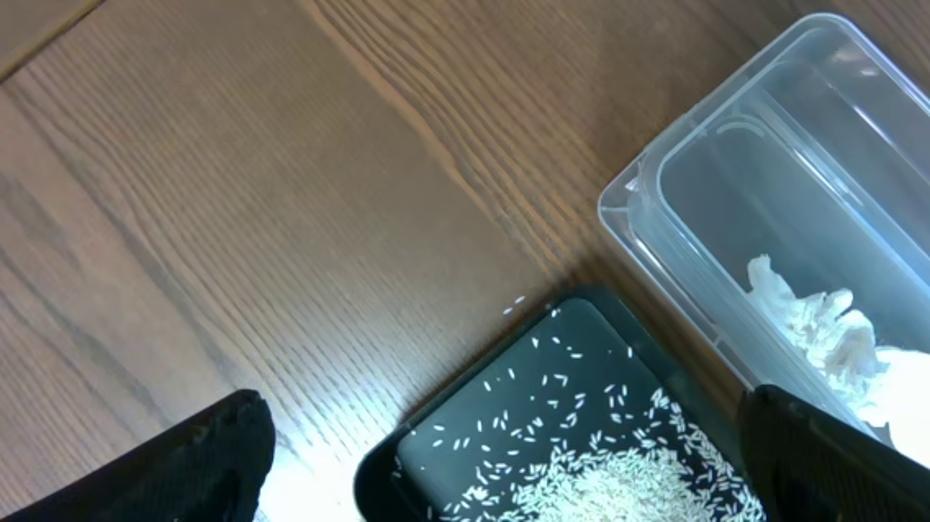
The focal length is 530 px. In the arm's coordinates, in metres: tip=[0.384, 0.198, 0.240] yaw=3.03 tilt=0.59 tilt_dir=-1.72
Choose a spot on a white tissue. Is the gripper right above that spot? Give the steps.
White tissue: pixel (893, 382)
Spot straight below the gripper: (491, 331)
Error right in the image ≈ 0.227 m
Error up in the image ≈ -0.025 m
Image right, in the arm's axes = (cos(yaw), sin(yaw)) = (cos(3.03), sin(3.03)) = (-0.994, 0.111)
Image up, in the arm's axes = (-sin(yaw), cos(yaw)) = (-0.111, -0.994)
Move = error right · image right + error up · image up = 0.227 · (-0.994, 0.111) + (-0.025) · (-0.111, -0.994) = (-0.223, 0.050) m
Target = tip + move = (0.384, 0.198) + (-0.223, 0.050) = (0.161, 0.248) m
Length of the move = √((-0.223)² + 0.050²) = 0.229 m
Lined up (within 0.02 m)? 0.229 ≥ 0.02, so no
